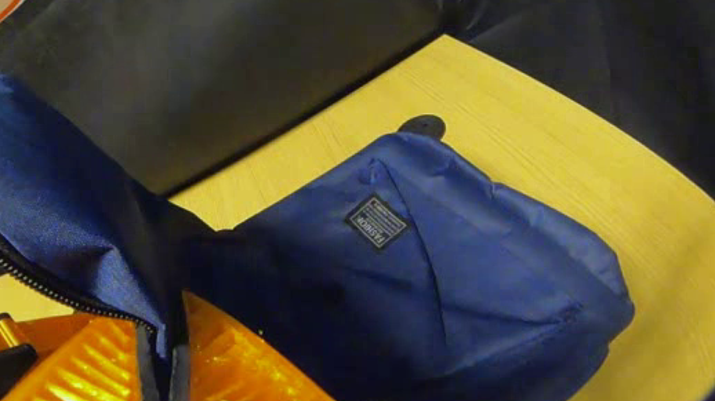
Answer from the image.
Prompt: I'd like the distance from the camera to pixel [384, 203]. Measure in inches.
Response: Around 15 inches.

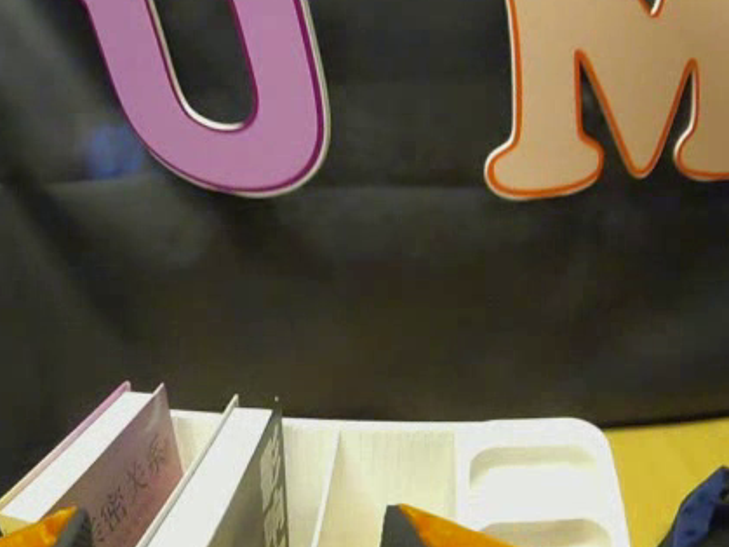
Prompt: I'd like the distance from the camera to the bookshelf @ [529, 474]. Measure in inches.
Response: Around 14 inches.

